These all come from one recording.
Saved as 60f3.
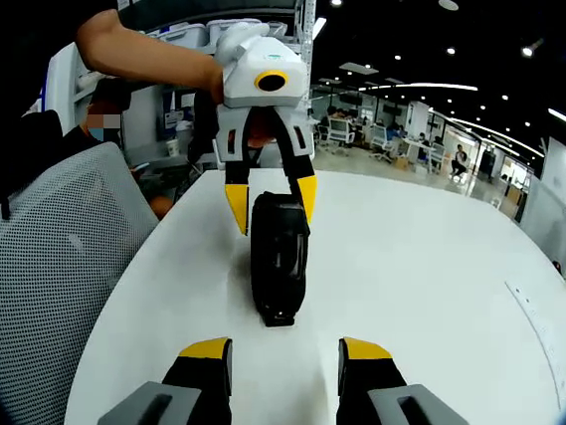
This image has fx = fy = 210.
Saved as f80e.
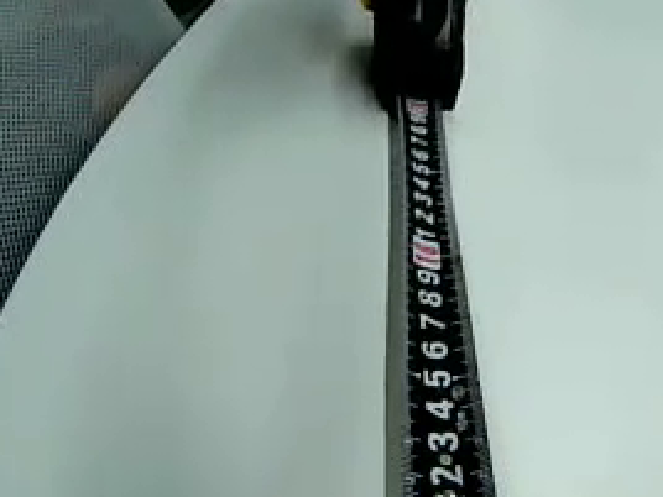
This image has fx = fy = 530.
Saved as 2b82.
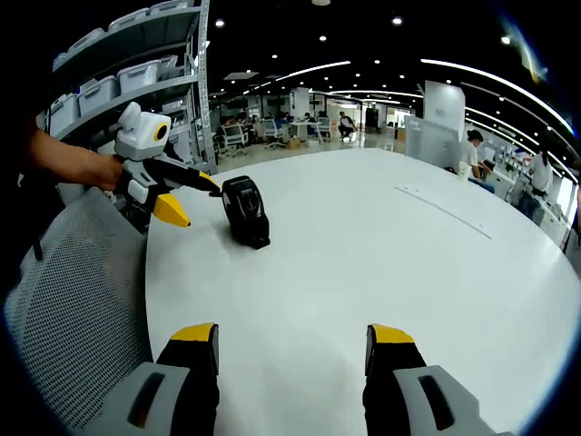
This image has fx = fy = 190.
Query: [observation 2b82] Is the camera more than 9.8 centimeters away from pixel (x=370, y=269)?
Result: Yes.
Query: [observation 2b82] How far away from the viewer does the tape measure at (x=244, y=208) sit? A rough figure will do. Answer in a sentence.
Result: Its depth is about 26 centimeters.
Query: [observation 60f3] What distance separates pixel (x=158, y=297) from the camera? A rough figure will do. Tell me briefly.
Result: About 17 centimeters from the camera.
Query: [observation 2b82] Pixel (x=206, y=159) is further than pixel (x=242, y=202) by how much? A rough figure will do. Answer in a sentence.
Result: It's 78 centimeters deeper.
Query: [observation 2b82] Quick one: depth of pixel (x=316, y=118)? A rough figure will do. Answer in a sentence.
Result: Pixel (x=316, y=118) sits about 497 centimeters away.
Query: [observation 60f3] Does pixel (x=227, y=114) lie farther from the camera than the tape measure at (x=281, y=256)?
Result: Yes.
